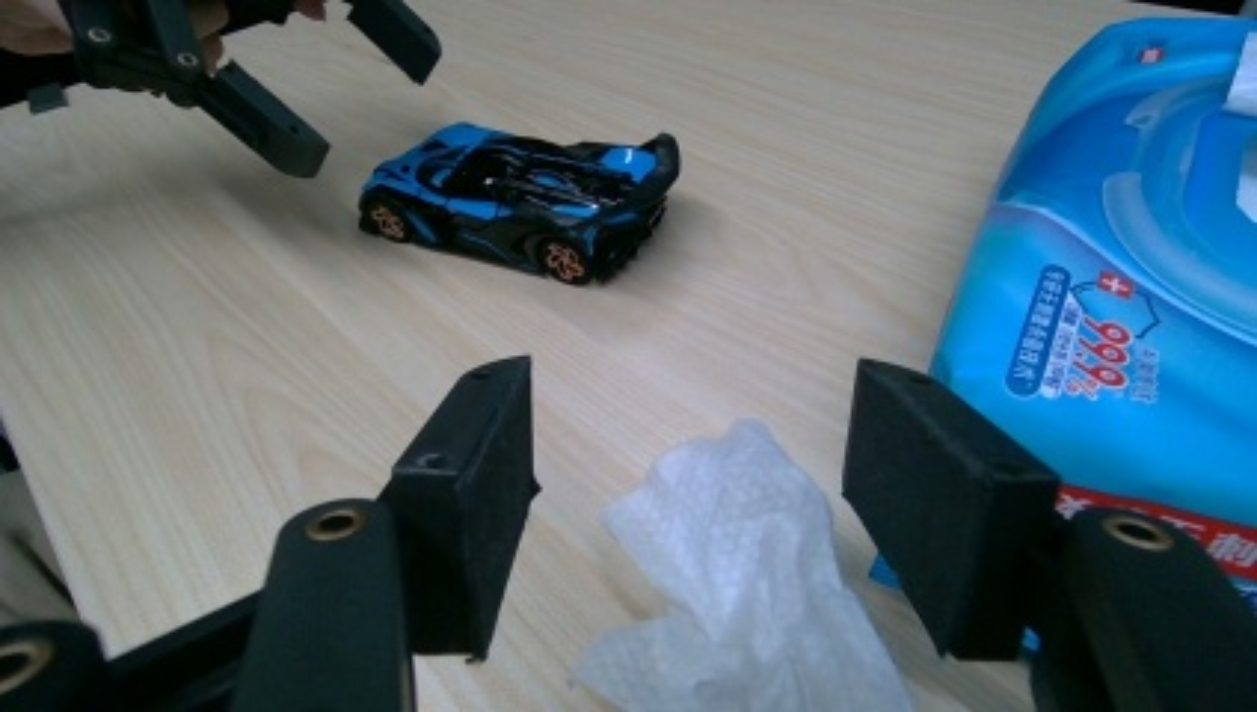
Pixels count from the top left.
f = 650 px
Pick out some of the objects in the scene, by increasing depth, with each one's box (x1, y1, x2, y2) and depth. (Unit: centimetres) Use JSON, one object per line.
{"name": "blue wet wipes package", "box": [931, 18, 1257, 596], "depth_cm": 13.8}
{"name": "white tissue", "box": [575, 421, 910, 712], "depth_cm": 15.8}
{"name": "blue toy car", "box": [359, 125, 679, 285], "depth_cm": 24.5}

